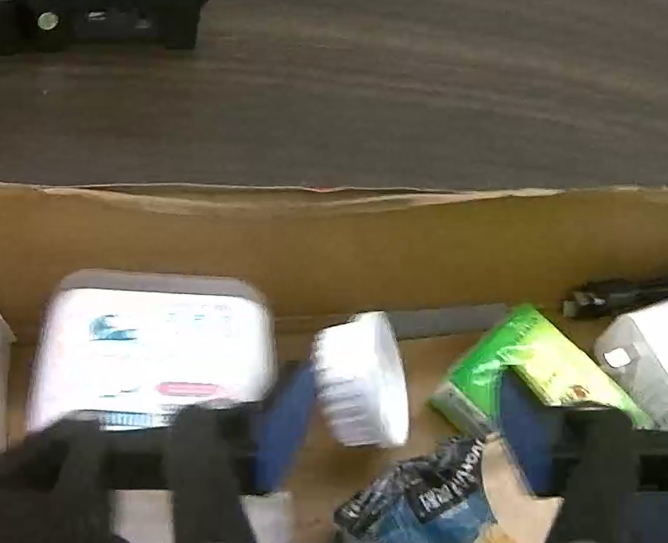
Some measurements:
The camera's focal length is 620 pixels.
Going by depth from the camera, is the blue crinkled wrapper at pixel column 431, row 497 the nearer one relative to the spot at pixel column 651, row 326? Reply YES or NO.
YES
Report the point-to-point distance between the spot at pixel column 10, row 350 and the blue crinkled wrapper at pixel column 431, row 497. Measure in millimetres. Roughly is fine.
135 millimetres
which is nearer, the white rounded container at pixel column 150, row 349 or the spot at pixel column 598, row 221
the white rounded container at pixel column 150, row 349
What is the depth value of the white ribbed cap at pixel column 361, row 378 (millimetres)? Roughly is fine.
136 millimetres
What's the distance from my viewpoint to the open cardboard box at pixel column 324, row 233 (millimetres)? Roughly is fine.
171 millimetres
What distance separates the white rounded container at pixel column 150, row 349 from the open cardboard box at pixel column 324, row 233 (millimetres)? Roughly is fine.
57 millimetres
